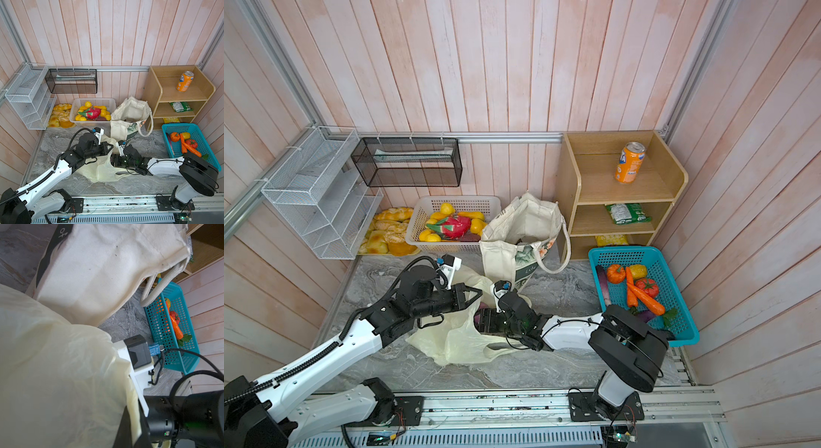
Can you tell how far the tote @ (111, 262) is from the camera? Report lengths in inches. Answer in a sentence. Its depth is about 6.3 inches.
Is the spot at pixel (36, 255) further back in the scene than the spot at pixel (113, 309)? Write 1 for yes and 0 for no. 1
The tote @ (111, 262) is how far from the spot at pixel (107, 241)? Report lengths in inches. Tell me briefly. About 0.9 inches, straight-line.
